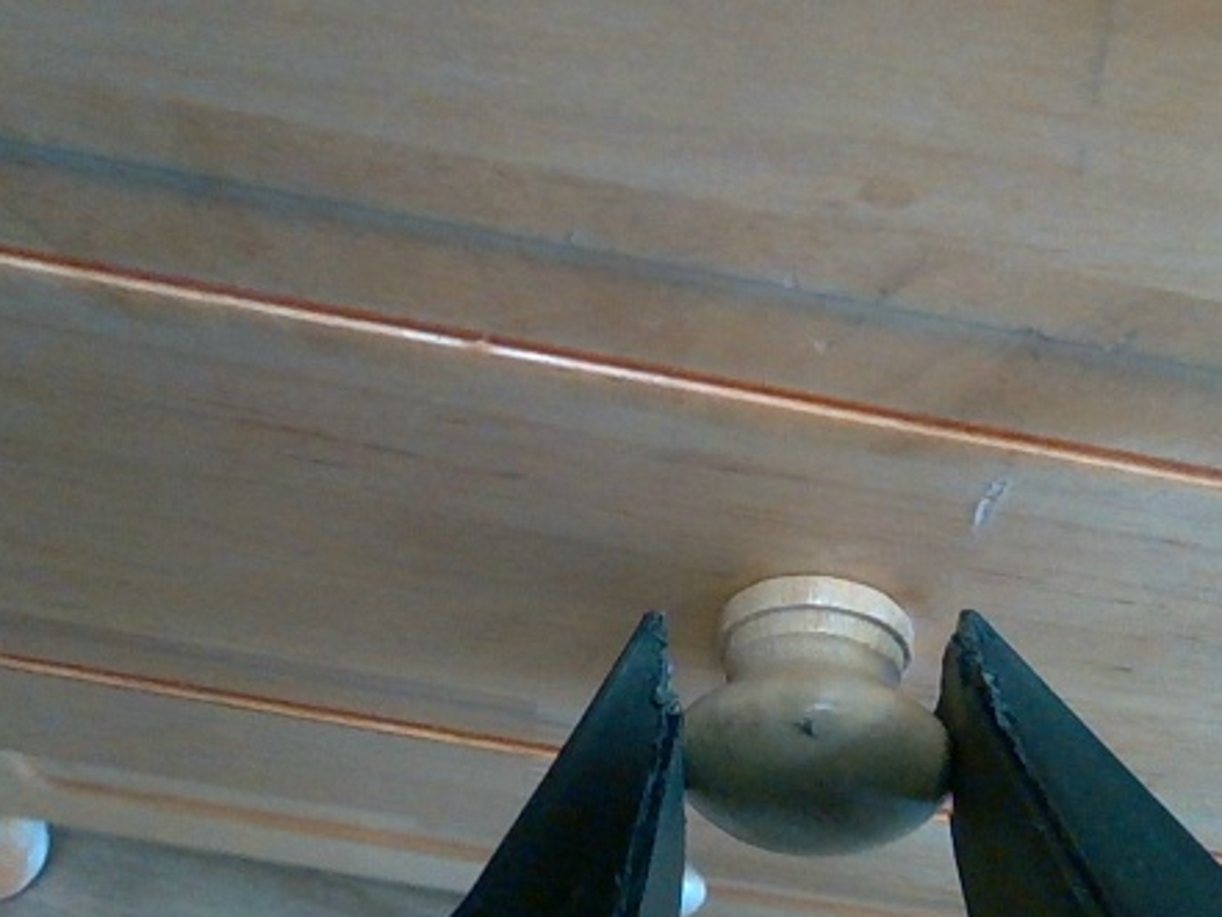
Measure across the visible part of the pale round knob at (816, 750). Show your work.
Actual size ≈ 2.3 cm
Edges: (816, 577), (816, 854)
Apparent size = 854 - 577 = 277 px
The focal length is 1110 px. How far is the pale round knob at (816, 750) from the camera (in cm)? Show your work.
Distance = focal length * actual size / apparent size = 1110 * 2.3 / 277 = 9.2 cm
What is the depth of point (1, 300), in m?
0.085
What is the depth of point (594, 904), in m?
0.070
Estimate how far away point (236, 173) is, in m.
0.074
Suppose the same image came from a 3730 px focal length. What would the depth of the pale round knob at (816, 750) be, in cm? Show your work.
Distance = focal length * actual size / apparent size = 3730 * 2.3 / 277 = 31.0 cm
